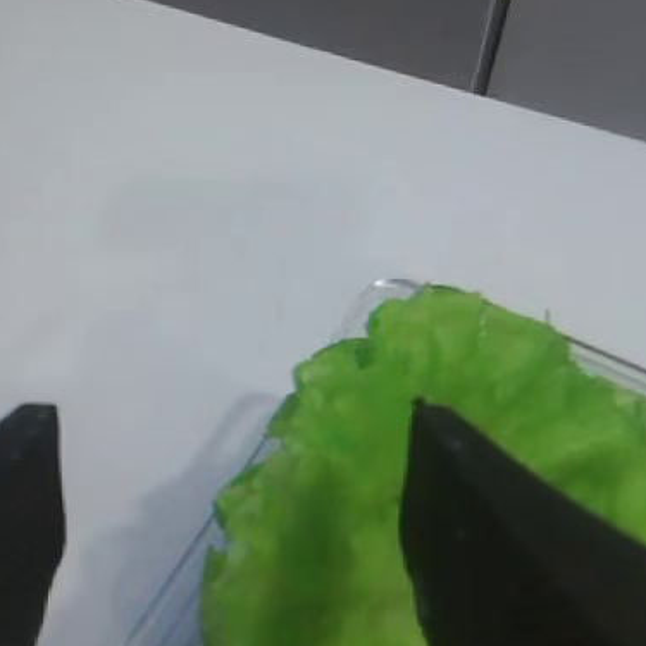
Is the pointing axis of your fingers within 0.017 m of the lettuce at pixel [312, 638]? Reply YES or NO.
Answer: NO
